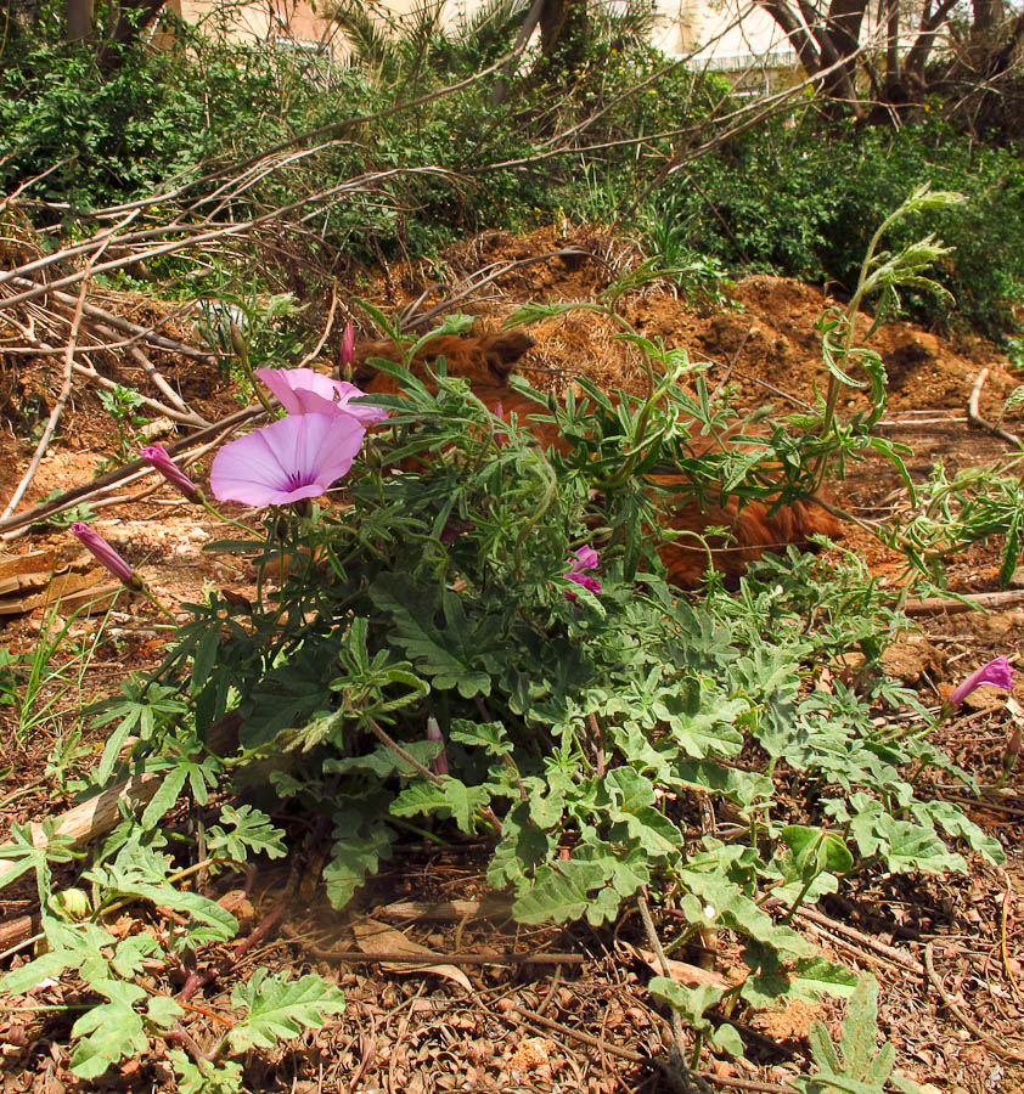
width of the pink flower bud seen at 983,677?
~1.1 cm

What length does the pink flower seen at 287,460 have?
~4.9 cm

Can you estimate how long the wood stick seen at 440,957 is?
~9.7 cm

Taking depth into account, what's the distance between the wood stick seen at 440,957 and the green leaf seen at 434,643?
~10.3 cm

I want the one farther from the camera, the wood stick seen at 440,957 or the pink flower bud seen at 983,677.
the pink flower bud

